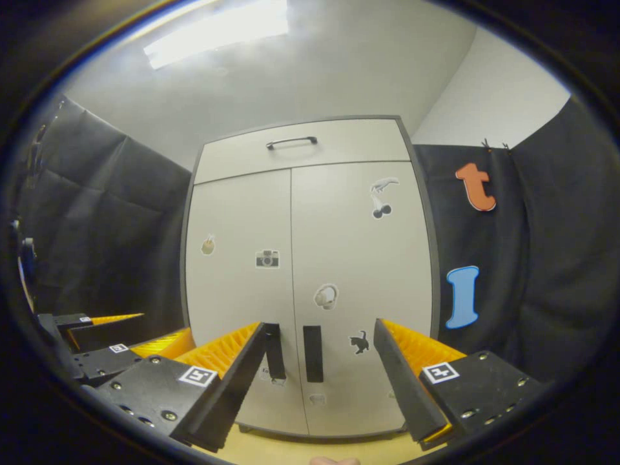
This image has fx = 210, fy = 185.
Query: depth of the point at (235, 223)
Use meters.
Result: 0.402 meters
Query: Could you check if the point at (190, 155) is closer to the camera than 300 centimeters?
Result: yes
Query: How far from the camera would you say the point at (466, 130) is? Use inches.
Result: 47.5 inches
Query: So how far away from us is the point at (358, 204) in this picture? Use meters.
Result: 0.376 meters
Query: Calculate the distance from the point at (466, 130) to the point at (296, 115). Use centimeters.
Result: 161.6 centimeters
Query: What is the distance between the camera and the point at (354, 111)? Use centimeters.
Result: 181.9 centimeters
